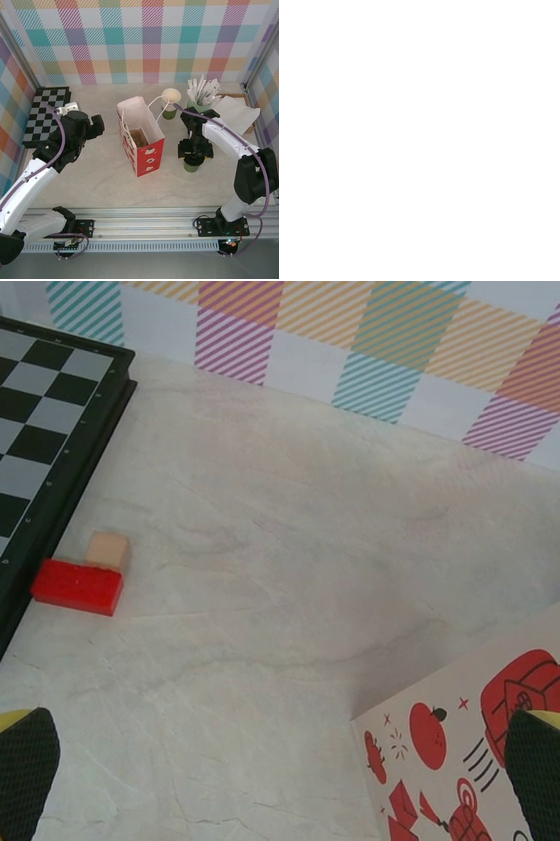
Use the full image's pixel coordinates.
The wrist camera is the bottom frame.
(1) Which side would I find the small red block at pixel (79, 587) on relative to my fingers, left or right?
Solution: Left.
(2) What is the depth gap between the gripper fingertips and the tan cube at pixel (107, 550), along the approach direction only, in cm? No need to be exact.
Solution: 28 cm.
(3) The tan cube at pixel (107, 550), left or right of the fingertips, and how much, in cm? No need to be exact.
Solution: Left 14 cm.
(4) How far forward must the end effector still travel before its fingertips draw level with the small red block at pixel (79, 587), in cm? No need to be exact.
Solution: 25 cm.
